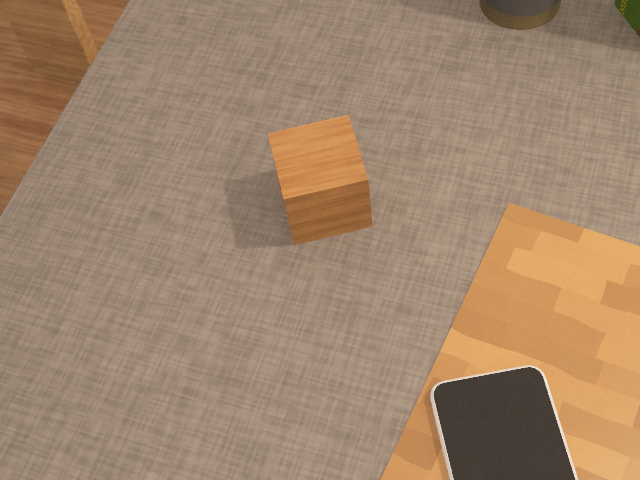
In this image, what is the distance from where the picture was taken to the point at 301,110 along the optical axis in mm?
732

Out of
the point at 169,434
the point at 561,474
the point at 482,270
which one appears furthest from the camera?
the point at 482,270

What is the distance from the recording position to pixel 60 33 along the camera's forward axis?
181.2 centimetres

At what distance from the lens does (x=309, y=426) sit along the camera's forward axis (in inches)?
23.26

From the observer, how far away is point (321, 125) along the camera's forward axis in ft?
2.12

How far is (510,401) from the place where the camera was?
575 mm

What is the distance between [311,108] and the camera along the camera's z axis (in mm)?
732

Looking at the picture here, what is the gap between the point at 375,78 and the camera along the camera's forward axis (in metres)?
0.74

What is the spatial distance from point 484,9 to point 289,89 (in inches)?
6.99

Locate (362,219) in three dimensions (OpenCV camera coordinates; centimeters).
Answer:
(3.1, -1.5, 65.6)

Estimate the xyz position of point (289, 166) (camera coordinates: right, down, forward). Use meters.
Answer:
(-0.021, -0.051, 0.630)

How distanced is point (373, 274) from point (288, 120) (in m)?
0.16

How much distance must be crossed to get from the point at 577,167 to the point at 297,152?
0.691ft

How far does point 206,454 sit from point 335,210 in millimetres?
187

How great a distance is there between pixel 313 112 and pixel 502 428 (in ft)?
0.97

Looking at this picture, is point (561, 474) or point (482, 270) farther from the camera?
point (482, 270)

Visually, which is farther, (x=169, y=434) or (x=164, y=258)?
(x=164, y=258)

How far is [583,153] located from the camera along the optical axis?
26.89 inches

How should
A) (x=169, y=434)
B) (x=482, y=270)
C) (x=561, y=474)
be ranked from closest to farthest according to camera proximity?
(x=561, y=474) < (x=169, y=434) < (x=482, y=270)

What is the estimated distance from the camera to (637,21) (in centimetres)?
73.2

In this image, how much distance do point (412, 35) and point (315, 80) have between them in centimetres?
9.2

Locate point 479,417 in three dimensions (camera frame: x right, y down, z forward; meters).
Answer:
(0.100, 0.111, 0.572)

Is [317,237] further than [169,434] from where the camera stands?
Yes
